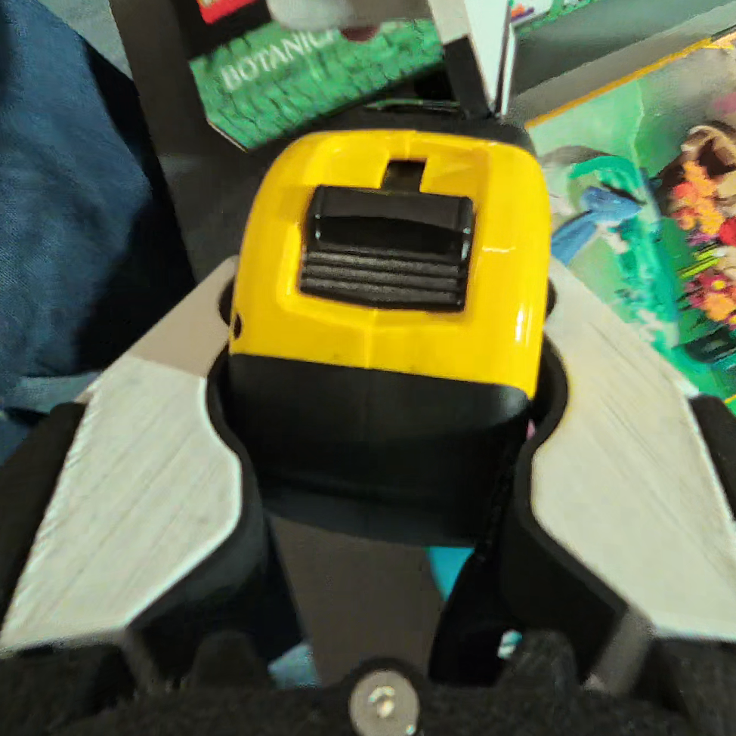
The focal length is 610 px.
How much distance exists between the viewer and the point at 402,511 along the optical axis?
10.2 centimetres

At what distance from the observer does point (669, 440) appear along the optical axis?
0.08 meters

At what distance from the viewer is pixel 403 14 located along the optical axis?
150 millimetres

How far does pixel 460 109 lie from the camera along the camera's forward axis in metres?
0.12

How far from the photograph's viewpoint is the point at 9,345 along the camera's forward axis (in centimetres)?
28.2

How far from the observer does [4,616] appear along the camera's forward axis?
0.217 feet
